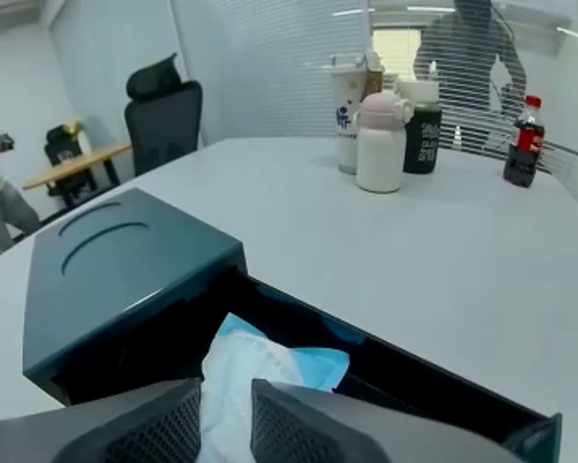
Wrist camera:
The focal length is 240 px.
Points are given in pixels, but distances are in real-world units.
Measured point to point, the point at x=439, y=347 and the point at x=217, y=72 are 159.5 cm apart.
In terms of distance to the camera, between the point at x=217, y=72 and the point at x=358, y=251 the larger belongs to the point at x=217, y=72.
Of the point at x=410, y=91 and the point at x=128, y=250, the shallower in depth is the point at x=128, y=250.
From the lens, the point at x=439, y=347 is about 15.9 cm away.
Measured from the camera, the point at x=232, y=117 is 140.8 cm away.
